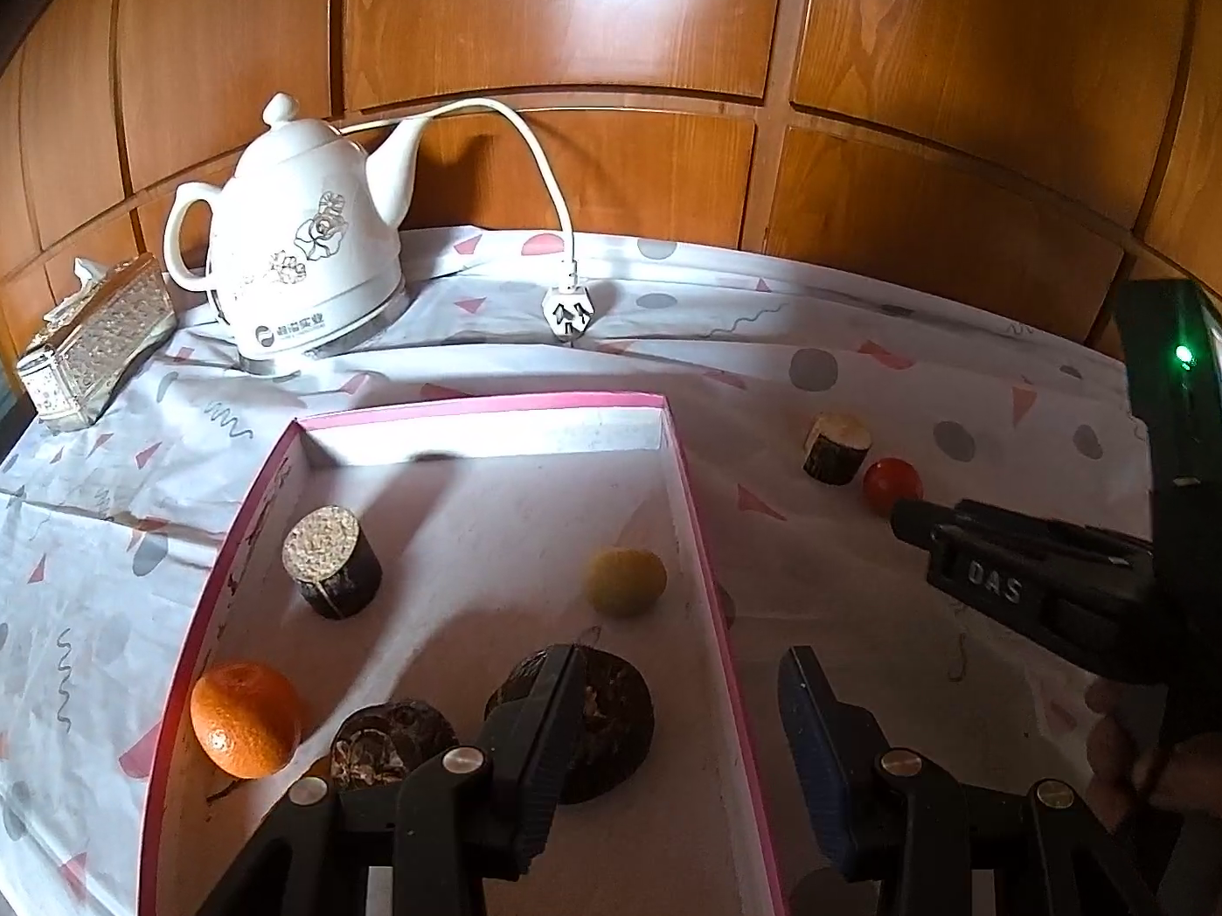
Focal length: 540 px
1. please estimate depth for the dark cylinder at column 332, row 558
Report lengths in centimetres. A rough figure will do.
Close to 16 cm.
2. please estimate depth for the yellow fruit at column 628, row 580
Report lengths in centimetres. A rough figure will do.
Close to 18 cm.
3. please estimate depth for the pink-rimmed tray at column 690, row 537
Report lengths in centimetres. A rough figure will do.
Close to 19 cm.
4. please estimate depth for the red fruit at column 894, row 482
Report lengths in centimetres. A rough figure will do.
Close to 24 cm.
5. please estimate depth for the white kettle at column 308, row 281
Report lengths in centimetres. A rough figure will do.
Close to 27 cm.
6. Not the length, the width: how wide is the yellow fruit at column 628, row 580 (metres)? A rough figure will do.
About 0.03 m.
